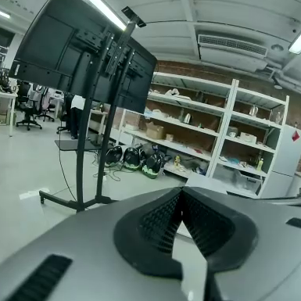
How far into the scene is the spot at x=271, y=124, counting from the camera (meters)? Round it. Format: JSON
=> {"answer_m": 1.21}
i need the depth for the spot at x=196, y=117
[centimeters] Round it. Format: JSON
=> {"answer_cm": 238}
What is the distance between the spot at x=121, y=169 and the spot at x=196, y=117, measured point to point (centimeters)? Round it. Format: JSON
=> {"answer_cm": 185}
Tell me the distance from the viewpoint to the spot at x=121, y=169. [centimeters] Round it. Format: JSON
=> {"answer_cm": 209}
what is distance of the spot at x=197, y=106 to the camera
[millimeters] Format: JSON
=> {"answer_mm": 1845}
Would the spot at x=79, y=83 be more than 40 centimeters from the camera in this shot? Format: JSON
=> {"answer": true}
